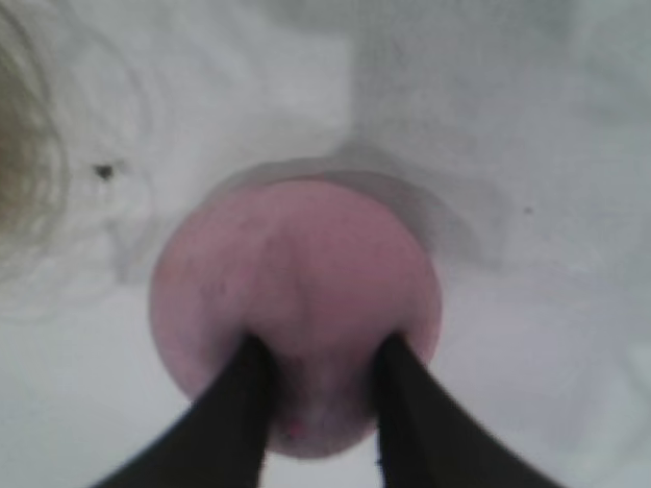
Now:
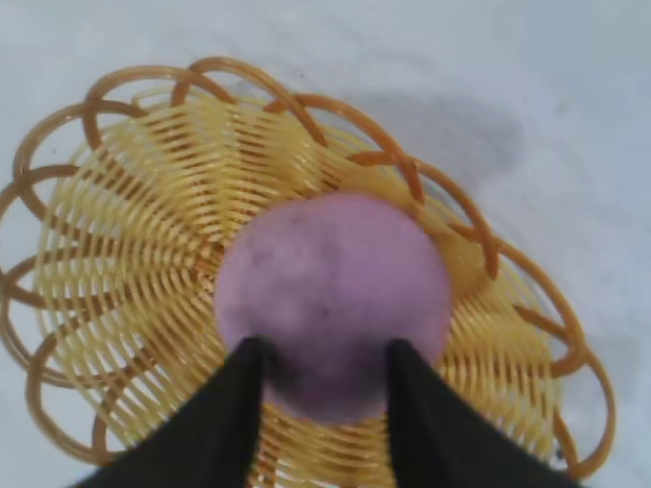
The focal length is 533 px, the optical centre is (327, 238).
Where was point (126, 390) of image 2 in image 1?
out of view
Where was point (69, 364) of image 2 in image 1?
out of view
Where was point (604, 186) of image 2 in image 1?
out of view
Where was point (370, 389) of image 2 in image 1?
moved
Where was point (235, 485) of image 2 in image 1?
on the gripper
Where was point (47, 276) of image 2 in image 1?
out of view
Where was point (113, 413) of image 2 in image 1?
out of view
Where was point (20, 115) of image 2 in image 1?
out of view
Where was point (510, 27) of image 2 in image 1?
out of view
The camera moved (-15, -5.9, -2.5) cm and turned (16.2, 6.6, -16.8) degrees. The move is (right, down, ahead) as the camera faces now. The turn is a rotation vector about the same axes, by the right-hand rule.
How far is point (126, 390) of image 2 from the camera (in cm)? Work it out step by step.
Match in image 1: out of view, so can't triangulate
Depth by eye ≈ 16.6 cm
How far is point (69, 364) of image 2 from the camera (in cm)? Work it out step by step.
Match in image 1: out of view, so can't triangulate
Depth by eye ≈ 15.7 cm
